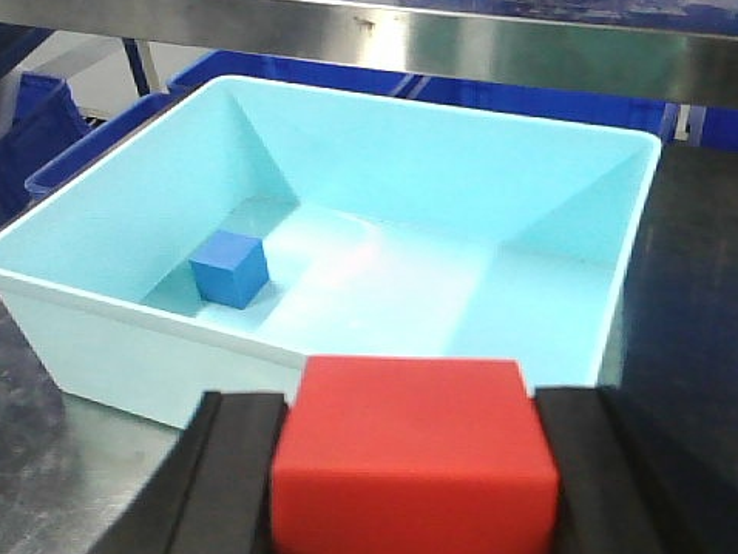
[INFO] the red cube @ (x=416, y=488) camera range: 9.0 cm
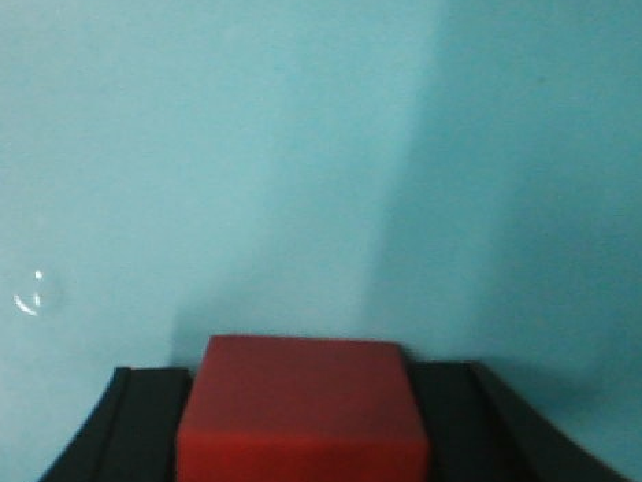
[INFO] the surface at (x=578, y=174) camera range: 12.4 cm
